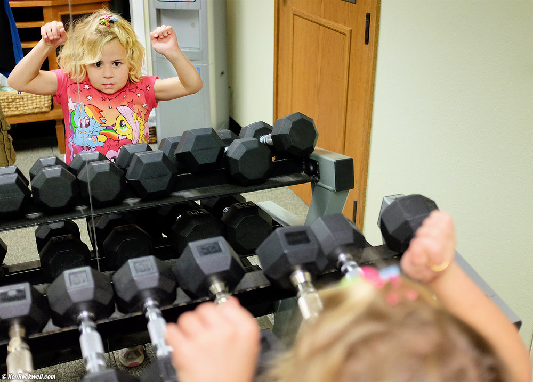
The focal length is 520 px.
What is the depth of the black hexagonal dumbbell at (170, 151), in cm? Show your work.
Edge pixels: (176, 136), (178, 171)
Physical span: about 7.8 cm
Apparent span = sqrt((178 - 176)^2 + (171 - 136)^2) = 35 px
Distance = focal length * physical span / apparent span = 520 * 7.8 / 35 = 115.9 cm
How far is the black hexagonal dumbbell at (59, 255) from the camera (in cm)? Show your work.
Edge pixels: (48, 223), (69, 269)
Physical span: about 9.7 cm
Apparent span = sqrt((69 - 48)^2 + (269 - 223)^2) = 51 px
Distance = focal length * physical span / apparent span = 520 * 9.7 / 51 = 98.9 cm
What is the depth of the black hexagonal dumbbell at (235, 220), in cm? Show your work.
Edge pixels: (209, 198), (252, 254)
Physical span: about 15.3 cm
Apparent span = sqrt((252 - 209)^2 + (254 - 198)^2) = 71 px
Distance = focal length * physical span / apparent span = 520 * 15.3 / 71 = 112.1 cm
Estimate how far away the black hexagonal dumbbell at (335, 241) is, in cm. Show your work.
Edge pixels: (331, 214), (355, 275)
Physical span: about 10.0 cm
Apparent span = sqrt((355 - 331)^2 + (275 - 214)^2) = 66 px
Distance = focal length * physical span / apparent span = 520 * 10.0 / 66 = 78.8 cm
